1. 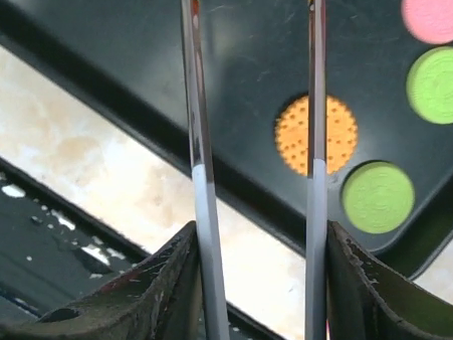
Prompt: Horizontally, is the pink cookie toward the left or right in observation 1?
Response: Right.

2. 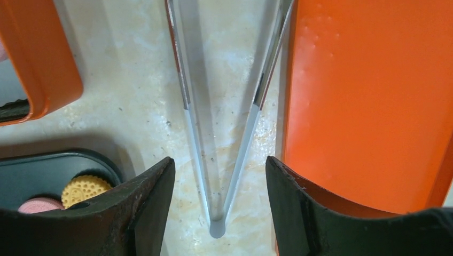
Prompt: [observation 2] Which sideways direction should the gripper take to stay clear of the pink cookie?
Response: Right.

